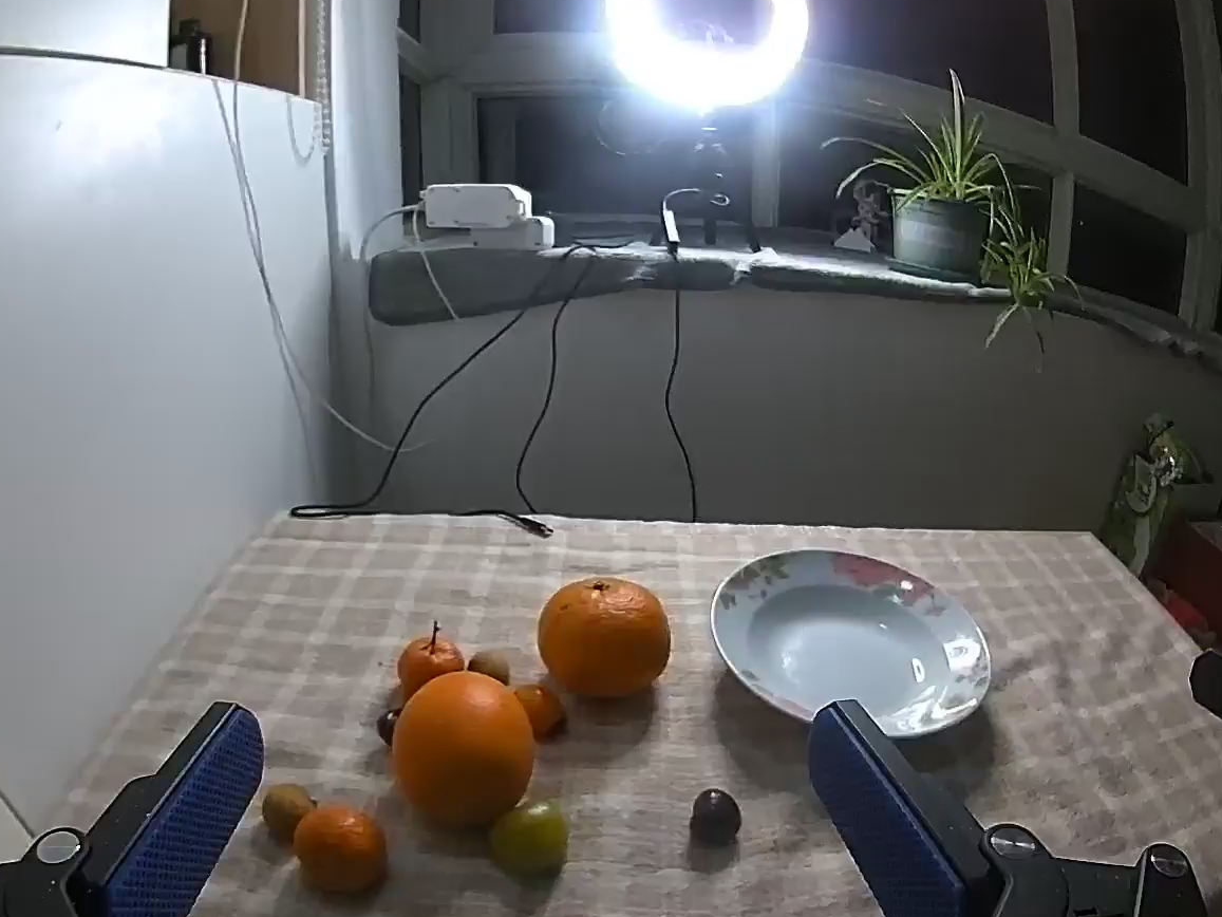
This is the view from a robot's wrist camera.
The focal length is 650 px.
I'd like to know which is nearer the camera: the floral white plate at column 815, row 628 or the small dark fruit at column 716, row 819.
Answer: the small dark fruit
I'd like to know which is nearer the camera: the large orange at column 604, row 637 or the potted plant at column 945, row 199.
Answer: the large orange
Determine whether the large orange at column 604, row 637 is narrower than 5 centimeters.
Answer: no
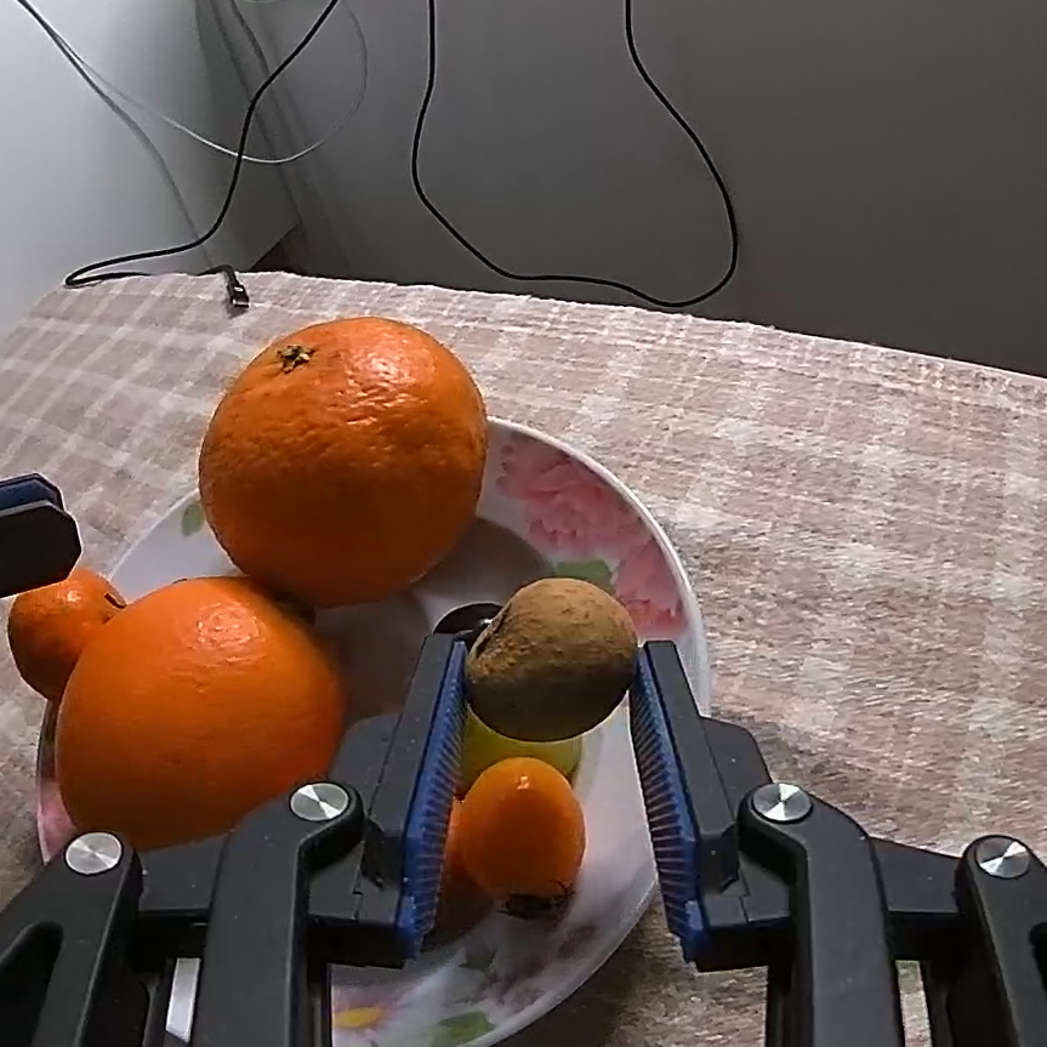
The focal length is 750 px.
I'd like to know which is nearer the camera: the round white floral plate at column 552, row 512 or the kiwi at column 552, row 660.
Answer: the kiwi
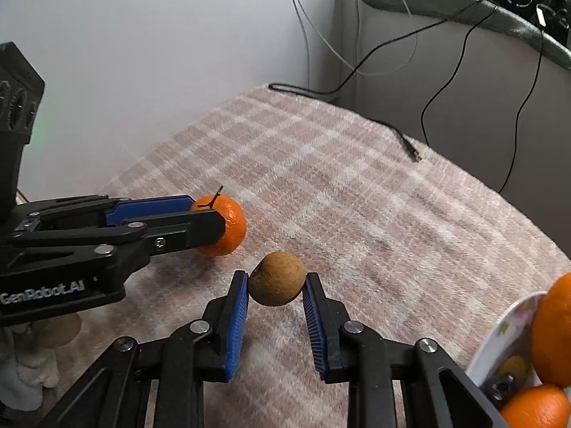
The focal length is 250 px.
I'd like to know which is nearer the camera: the kiwi at column 276, row 281 or the pink-and-cream checked cloth at column 422, row 251.
Answer: the kiwi
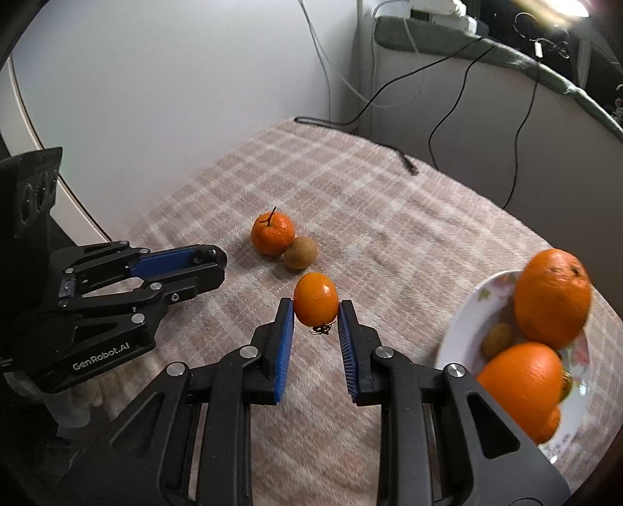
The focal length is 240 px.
I'd like to know which is nearer the camera: the plate at column 487, row 306 or the small oval orange fruit at column 316, row 303.
Answer: the small oval orange fruit
